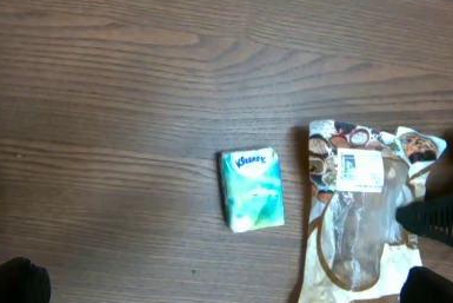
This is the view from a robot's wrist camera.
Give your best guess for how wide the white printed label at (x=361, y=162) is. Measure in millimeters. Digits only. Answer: 46
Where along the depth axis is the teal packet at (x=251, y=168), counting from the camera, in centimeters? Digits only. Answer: 35.8
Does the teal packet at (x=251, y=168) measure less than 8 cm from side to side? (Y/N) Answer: Y.
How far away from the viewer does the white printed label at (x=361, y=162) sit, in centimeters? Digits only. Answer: 38.4
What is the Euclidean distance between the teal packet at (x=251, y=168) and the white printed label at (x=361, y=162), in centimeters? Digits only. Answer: 11.7
